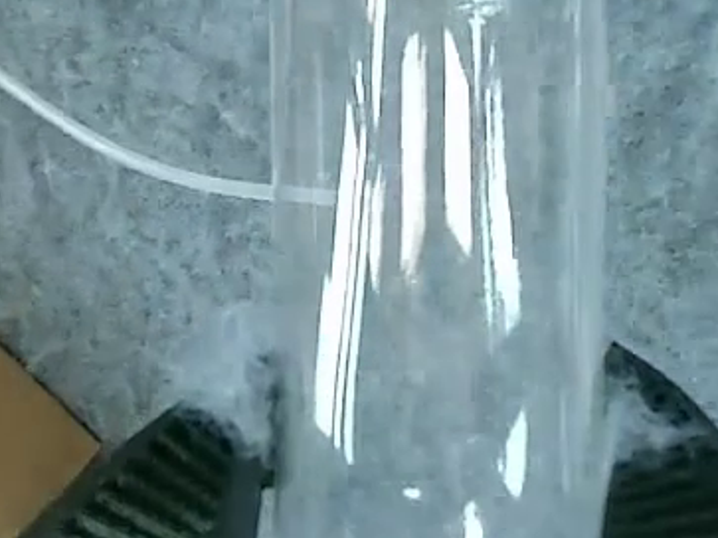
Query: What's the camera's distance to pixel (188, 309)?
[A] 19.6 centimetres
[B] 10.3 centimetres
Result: A
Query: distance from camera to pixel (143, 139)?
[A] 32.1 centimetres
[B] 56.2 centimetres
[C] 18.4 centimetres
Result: C
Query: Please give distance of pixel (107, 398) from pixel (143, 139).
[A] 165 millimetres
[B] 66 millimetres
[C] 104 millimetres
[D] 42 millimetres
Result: B
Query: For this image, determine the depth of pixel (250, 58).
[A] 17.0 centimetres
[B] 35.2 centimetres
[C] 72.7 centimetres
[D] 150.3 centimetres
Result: A
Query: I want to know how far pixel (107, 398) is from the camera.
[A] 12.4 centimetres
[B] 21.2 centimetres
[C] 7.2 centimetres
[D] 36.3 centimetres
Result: B
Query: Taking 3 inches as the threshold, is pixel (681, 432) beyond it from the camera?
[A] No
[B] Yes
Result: B
